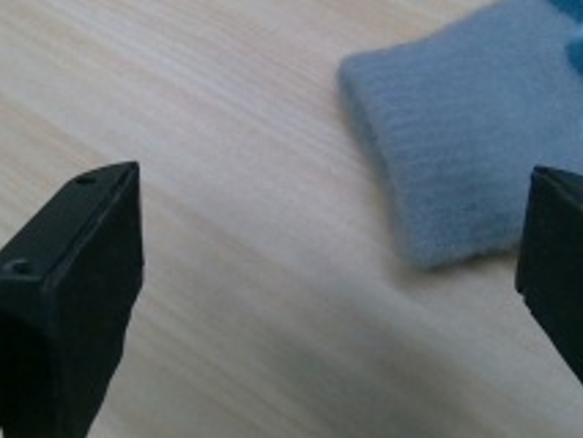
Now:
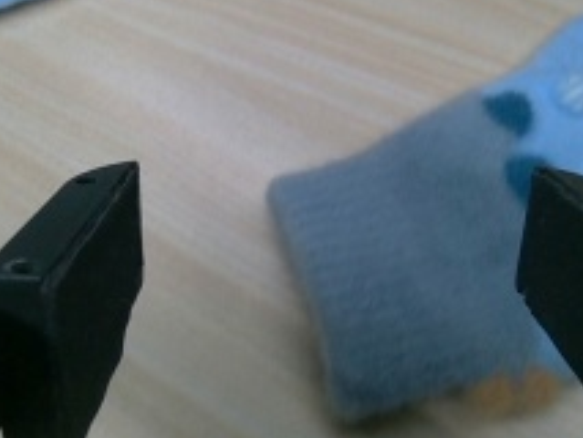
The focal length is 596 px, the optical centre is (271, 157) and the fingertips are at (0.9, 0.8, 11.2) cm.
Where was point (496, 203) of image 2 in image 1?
[558, 81]
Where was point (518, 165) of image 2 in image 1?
[578, 47]
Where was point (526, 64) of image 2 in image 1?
out of view
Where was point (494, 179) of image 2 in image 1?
[555, 59]
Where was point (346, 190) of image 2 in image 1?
[416, 64]
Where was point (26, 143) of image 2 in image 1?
[97, 31]
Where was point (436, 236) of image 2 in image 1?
[501, 109]
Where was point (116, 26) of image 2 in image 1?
out of view
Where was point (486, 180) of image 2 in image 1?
[548, 60]
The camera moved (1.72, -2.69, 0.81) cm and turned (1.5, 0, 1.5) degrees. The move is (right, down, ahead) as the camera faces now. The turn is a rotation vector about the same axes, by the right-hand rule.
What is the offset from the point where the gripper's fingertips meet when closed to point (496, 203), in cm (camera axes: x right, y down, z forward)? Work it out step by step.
In image 1: (558, 81)
Lens distortion: small
Corrected for the turn = (558, 81) rotated by (-1.5, 0, -1.5) degrees = (555, 89)
Shift in y = 89 - 203 = -114 px
Pixels from centre = 89 - 157 = -68 px
Depth = (focal length · move down - pixels from centre · move ahead) / shift = (596 · (-2.69) - (-68) · 0.81) / (-114) = (-1603.24 - (-55.08)) / (-114) = -1548.16 / (-114) = 13.6 cm
Right of the camera = (x - centre x) · depth / focal length = (496 - 271) · 13.6 / 596 = 5.1 cm
Down from the camera = (y - centre y) · depth / focal length = (203 - 157) · 13.6 / 596 = 1.0 cm
From the fingertips = (right, down, depth) - fingertips = (5.1, 1.0, 13.6) - (0.9, 0.8, 11.2) = (4.2, 0.2, 2.4) cm
Between the fingers? no
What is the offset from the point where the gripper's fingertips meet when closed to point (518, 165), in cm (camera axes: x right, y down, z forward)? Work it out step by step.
In image 1: (578, 47)
Lens distortion: small
Corrected for the turn = (578, 47) rotated by (-1.5, 0, -1.5) degrees = (574, 55)
Shift in y = 55 - 165 = -110 px
Pixels from centre = 55 - 157 = -102 px
Depth = (focal length · move down - pixels from centre · move ahead) / shift = (596 · (-2.69) - (-102) · 0.81) / (-110) = (-1603.24 - (-82.62)) / (-110) = -1520.62 / (-110) = 13.8 cm
Right of the camera = (x - centre x) · depth / focal length = (518 - 271) · 13.8 / 596 = 5.7 cm
Down from the camera = (y - centre y) · depth / focal length = (165 - 157) · 13.8 / 596 = 0.2 cm
From the fingertips = (right, down, depth) - fingertips = (5.7, 0.2, 13.8) - (0.9, 0.8, 11.2) = (4.8, -0.6, 2.6) cm
Between the fingers? no
